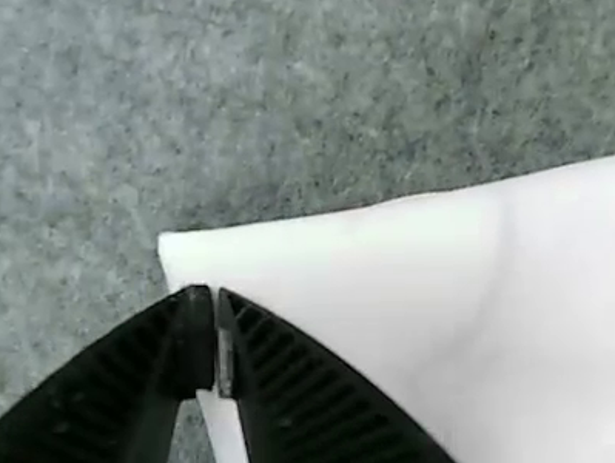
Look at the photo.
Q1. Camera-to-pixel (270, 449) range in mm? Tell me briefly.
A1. 93 mm from the camera.

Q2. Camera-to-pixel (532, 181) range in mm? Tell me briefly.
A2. 141 mm from the camera.

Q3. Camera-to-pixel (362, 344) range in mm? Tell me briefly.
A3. 134 mm from the camera.

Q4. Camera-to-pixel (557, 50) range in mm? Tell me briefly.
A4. 140 mm from the camera.

